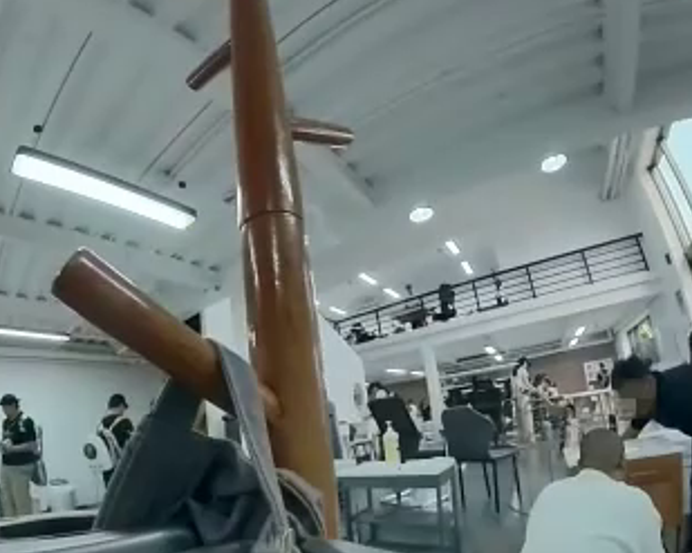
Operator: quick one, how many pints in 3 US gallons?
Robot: 24 US pints
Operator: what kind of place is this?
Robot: It's a large indoor workspace with white walls, a high ceiling and an upper level behind a railing.
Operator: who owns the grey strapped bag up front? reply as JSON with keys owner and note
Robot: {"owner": null, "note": "can't tell who owns it from the photo"}
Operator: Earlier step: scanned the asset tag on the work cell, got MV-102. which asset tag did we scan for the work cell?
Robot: The scanned asset tag was MV-102.
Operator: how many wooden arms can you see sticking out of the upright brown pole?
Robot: Three arms are visible sticking out of the pole.
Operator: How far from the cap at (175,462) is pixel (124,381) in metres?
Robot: Roughly 4.98 m.
